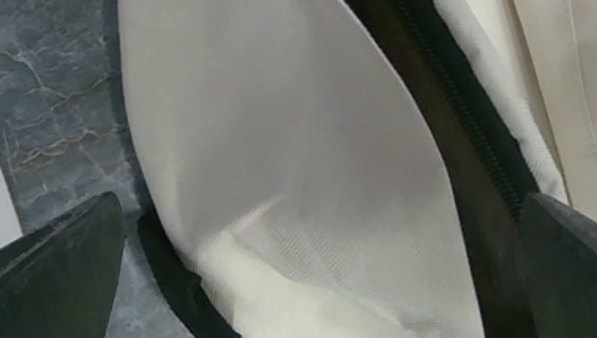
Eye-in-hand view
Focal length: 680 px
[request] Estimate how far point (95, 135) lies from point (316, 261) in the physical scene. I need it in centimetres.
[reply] Approximately 9.2 cm
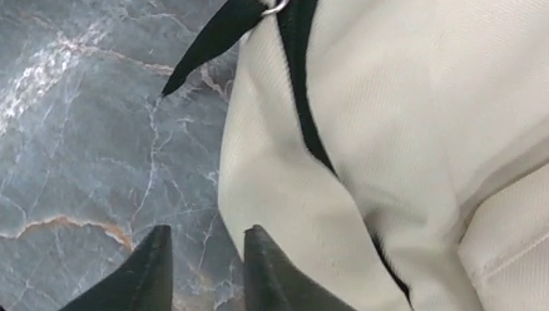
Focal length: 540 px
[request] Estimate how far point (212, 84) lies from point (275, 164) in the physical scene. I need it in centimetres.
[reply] Approximately 3.8 cm
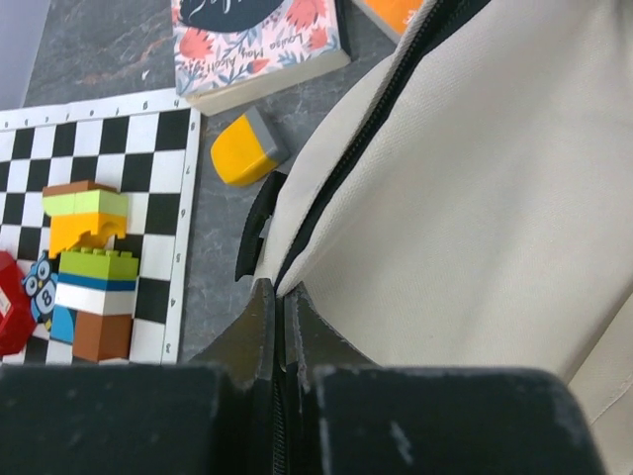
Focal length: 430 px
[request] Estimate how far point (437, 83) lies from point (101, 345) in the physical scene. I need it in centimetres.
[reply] Approximately 32.2 cm
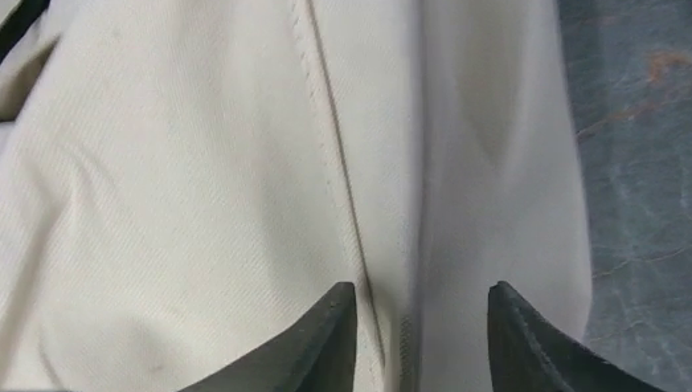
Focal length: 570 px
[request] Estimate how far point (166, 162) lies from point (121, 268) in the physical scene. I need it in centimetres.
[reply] Approximately 3.6 cm
